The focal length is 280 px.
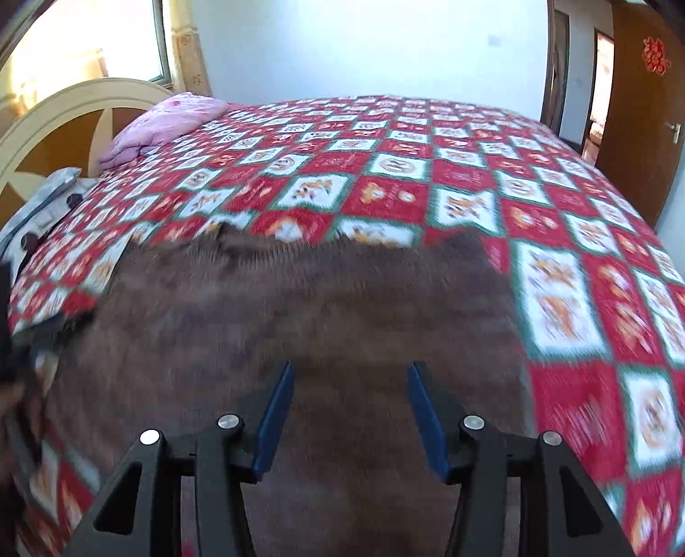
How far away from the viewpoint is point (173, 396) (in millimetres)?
145

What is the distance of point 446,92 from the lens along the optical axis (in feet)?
4.906

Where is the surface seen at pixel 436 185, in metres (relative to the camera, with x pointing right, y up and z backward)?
(0.125, 0.126, -0.343)

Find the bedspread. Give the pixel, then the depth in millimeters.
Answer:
[572, 236], 255 millimeters

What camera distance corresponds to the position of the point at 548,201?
0.313 meters

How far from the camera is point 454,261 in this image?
20.3 cm

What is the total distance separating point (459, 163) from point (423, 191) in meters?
0.135

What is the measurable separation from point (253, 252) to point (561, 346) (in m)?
0.278

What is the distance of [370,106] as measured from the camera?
0.809 meters

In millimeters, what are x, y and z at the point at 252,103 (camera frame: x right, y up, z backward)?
(-669, 1310, -1691)

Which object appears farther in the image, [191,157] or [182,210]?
[191,157]

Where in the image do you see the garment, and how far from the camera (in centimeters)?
(300, 310), 19.6 centimeters

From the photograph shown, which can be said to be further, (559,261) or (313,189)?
(313,189)

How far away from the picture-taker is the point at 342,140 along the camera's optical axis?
502 mm

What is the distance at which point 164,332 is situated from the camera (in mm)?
183

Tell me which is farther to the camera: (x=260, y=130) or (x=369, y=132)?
(x=260, y=130)

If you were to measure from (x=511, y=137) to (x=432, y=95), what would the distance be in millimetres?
1364

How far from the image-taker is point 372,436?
0.132 m

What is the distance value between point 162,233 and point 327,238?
0.840ft
